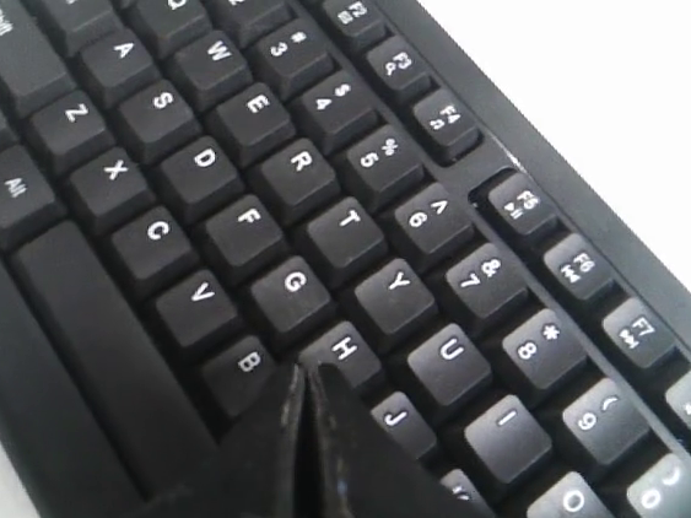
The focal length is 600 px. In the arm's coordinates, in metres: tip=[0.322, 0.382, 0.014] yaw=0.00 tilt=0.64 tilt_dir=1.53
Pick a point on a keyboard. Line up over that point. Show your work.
Keyboard: at (190, 195)
Spot straight below the gripper: (302, 441)
Gap right in the image ~ -0.027 m
Gap up in the image ~ 0.055 m
Image right, in the arm's axes = (cos(yaw), sin(yaw)) = (cos(0.00), sin(0.00)) = (1.000, 0.000)
Image up, in the arm's axes = (-sin(yaw), cos(yaw)) = (0.000, 1.000)
Move = gap right * image right + gap up * image up = -0.027 * (1.000, 0.000) + 0.055 * (0.000, 1.000) = (-0.027, 0.055) m
Target = tip + move = (0.322, 0.382) + (-0.027, 0.055) = (0.295, 0.437) m
Distance to move = sqrt((-0.027)**2 + 0.055**2) = 0.061 m
Lined up already (within 0.02 m)? 0.061 >= 0.02, so no
